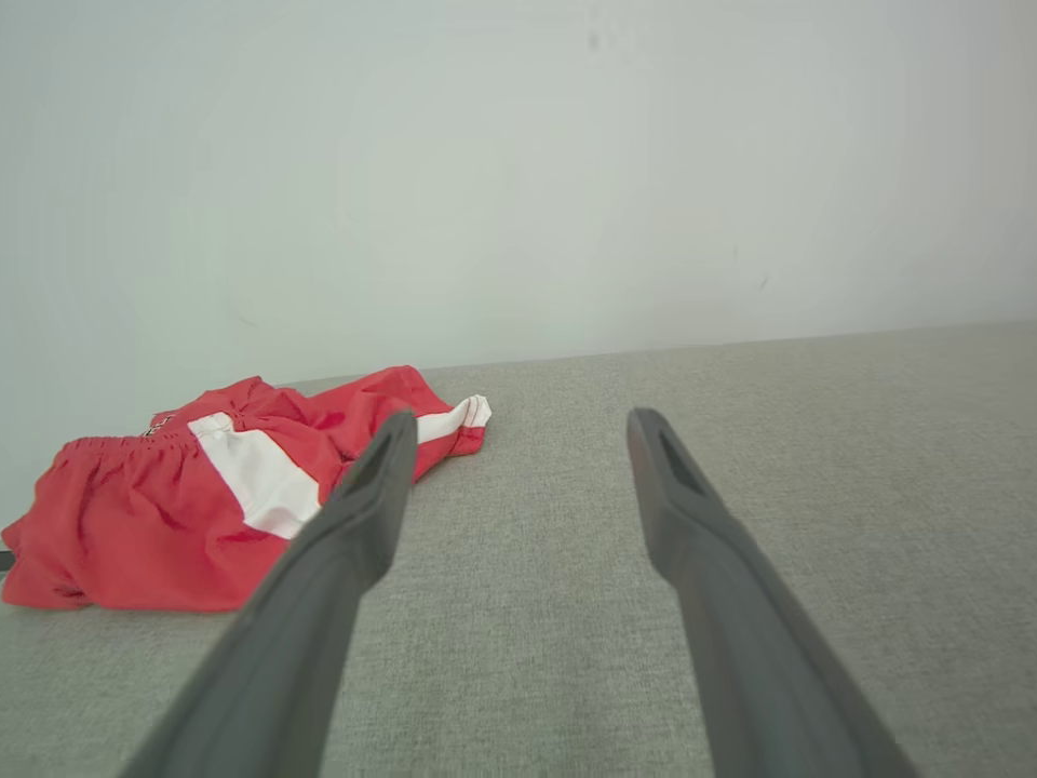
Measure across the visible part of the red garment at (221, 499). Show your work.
Physical span: about 26.6 cm
Endpoints: (5, 579), (486, 402)
Span in the image = sqrt((486 - 5)^2 + (579 - 402)^2) = 513 px
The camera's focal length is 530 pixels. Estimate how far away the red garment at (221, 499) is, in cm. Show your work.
Distance from the camera = focal length * physical span / span in the image = 530 * 26.6 / 513 = 27.5 cm
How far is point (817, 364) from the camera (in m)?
0.387
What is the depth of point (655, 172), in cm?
52.8
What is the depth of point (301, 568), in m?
0.071
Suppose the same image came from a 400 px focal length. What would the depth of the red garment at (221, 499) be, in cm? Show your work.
Distance from the camera = focal length * physical span / span in the image = 400 * 26.6 / 513 = 20.7 cm
